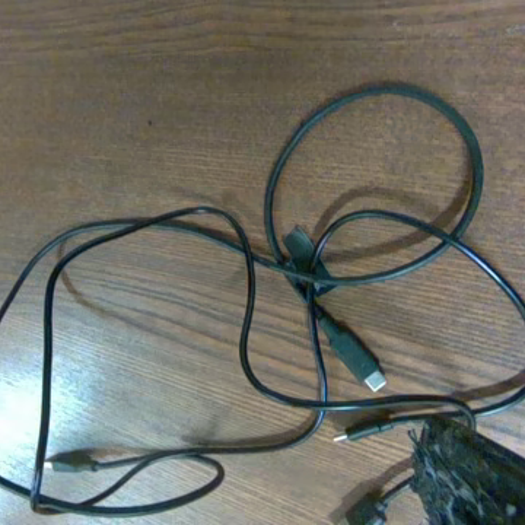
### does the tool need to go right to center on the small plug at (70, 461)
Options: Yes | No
No

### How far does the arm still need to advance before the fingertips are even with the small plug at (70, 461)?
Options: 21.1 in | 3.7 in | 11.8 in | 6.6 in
6.6 in

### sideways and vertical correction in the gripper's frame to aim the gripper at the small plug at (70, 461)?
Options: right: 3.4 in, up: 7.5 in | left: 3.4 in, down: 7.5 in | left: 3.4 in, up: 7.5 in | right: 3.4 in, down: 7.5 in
left: 3.4 in, down: 7.5 in

